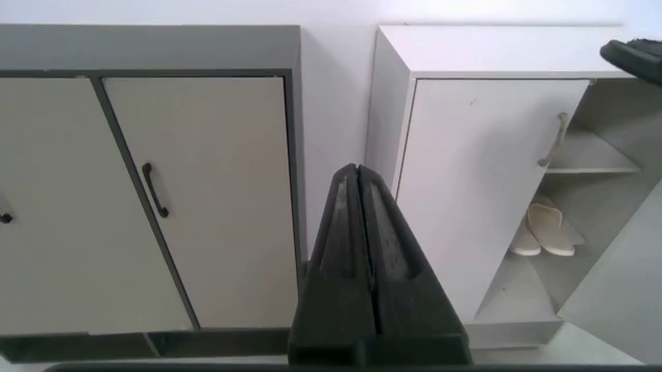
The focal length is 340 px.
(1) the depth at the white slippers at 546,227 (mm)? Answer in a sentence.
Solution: The white slippers at 546,227 lies at roughly 786 mm from the camera.
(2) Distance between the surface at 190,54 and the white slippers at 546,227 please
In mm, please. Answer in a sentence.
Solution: The straight-line distance between the surface at 190,54 and the white slippers at 546,227 is 812 mm.
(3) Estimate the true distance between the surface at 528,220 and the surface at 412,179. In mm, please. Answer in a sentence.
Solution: Measured in 3D, the distance from the surface at 528,220 to the surface at 412,179 is 430 mm.
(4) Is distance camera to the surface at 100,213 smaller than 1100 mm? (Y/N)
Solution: Y
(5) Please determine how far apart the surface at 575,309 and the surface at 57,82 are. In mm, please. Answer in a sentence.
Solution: Measured point to point, the surface at 575,309 and the surface at 57,82 are 1095 mm apart.
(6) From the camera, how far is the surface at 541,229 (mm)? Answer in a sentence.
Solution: Relative to the camera, the surface at 541,229 sits at a depth of 784 mm.
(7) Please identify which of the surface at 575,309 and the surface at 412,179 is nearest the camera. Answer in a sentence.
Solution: Checking the surface at 575,309 against the surface at 412,179, the one with less depth is the surface at 412,179.
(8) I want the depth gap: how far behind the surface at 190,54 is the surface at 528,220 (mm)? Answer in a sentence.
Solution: From the camera, the surface at 528,220 is more distant than the surface at 190,54 by 314 mm.
